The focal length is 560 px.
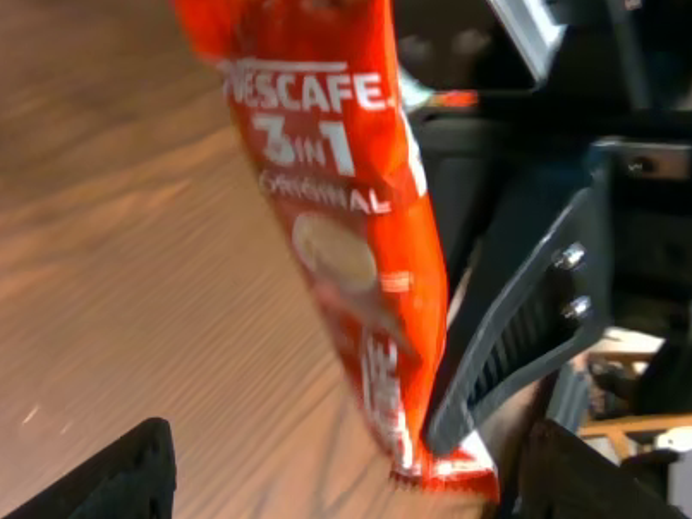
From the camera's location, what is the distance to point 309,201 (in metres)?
0.092

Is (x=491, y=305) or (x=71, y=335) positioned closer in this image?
(x=491, y=305)

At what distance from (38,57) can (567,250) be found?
1.001 feet

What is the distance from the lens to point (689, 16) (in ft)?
0.596

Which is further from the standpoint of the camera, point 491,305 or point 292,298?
point 292,298

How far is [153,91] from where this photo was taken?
1.188 feet

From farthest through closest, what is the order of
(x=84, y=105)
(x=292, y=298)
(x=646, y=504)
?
(x=292, y=298) → (x=84, y=105) → (x=646, y=504)

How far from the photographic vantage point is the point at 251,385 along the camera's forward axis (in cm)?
36.0

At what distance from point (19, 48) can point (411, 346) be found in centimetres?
30.8

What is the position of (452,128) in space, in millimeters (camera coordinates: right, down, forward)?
(34, -43, 180)

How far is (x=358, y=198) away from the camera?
0.087 m

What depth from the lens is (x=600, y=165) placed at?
0.148 meters

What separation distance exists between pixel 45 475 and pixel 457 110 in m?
0.249

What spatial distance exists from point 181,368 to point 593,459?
286 millimetres

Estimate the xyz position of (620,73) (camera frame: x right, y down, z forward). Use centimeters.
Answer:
(7.3, -4.9, 14.6)

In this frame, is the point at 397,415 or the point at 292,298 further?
the point at 292,298

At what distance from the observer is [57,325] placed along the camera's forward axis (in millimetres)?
285

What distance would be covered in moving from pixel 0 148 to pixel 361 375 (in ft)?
0.857

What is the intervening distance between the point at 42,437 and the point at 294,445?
0.158 m

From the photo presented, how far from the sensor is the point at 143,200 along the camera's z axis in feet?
1.105

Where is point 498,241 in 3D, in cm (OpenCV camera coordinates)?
(4.0, -0.5, 14.6)

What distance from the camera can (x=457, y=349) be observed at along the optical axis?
138 millimetres

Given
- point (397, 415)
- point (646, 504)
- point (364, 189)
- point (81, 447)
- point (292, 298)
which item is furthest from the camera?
point (292, 298)
